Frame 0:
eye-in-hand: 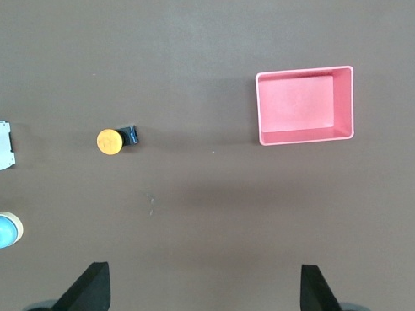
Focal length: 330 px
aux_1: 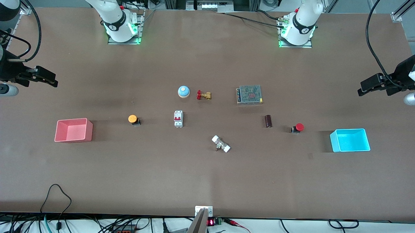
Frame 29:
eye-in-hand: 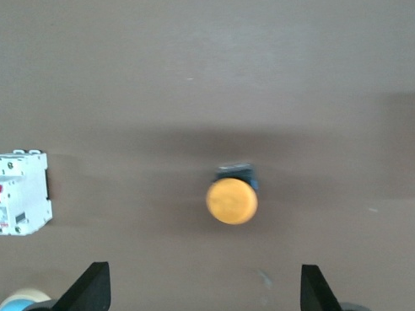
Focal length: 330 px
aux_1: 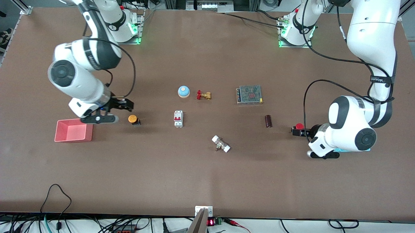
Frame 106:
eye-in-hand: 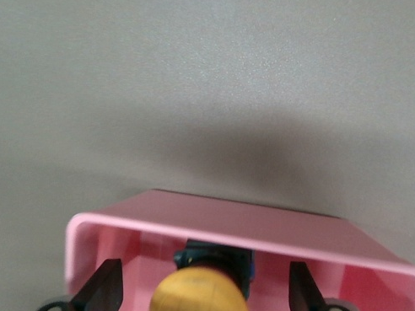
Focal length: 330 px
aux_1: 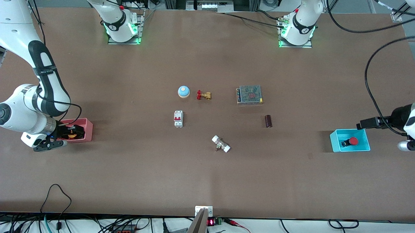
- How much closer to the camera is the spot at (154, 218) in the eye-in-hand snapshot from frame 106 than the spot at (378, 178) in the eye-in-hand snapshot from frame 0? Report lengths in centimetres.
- 42.0 centimetres
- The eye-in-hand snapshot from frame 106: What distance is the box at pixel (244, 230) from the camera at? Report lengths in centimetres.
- 14.5 centimetres
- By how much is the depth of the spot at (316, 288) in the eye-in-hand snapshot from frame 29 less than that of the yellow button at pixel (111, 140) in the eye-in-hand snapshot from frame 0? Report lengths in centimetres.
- 37.8 centimetres
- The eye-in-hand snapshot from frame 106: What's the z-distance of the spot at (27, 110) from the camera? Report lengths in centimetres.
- 20.8 centimetres
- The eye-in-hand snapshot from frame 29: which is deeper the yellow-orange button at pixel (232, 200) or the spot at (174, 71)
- The spot at (174, 71)
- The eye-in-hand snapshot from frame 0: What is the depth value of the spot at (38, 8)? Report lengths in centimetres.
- 53.9 centimetres
